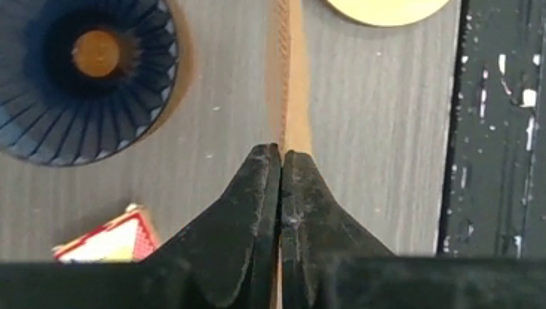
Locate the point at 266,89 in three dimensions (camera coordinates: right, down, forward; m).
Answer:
(-0.005, -0.048, 0.465)

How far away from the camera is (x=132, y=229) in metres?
0.450

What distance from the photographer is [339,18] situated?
1.512ft

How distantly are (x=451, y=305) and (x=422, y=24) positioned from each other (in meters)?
0.456

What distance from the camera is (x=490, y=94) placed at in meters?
0.476

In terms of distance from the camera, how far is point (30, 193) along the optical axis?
463 mm

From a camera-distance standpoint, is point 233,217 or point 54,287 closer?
point 54,287

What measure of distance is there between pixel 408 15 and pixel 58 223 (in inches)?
11.35

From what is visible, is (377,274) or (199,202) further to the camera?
(199,202)

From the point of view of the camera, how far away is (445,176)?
48.6 cm

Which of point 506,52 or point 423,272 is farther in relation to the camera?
point 506,52

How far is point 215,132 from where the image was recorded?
466 mm

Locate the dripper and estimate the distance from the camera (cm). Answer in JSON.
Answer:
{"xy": [60, 52], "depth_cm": 32.4}

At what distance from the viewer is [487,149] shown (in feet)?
1.578

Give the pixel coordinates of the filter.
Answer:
(291, 28)

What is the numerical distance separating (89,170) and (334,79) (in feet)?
0.615

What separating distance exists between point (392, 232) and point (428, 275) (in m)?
0.460

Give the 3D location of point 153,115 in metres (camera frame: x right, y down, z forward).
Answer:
(-0.050, -0.017, 0.272)

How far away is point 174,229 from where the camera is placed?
1.554 ft
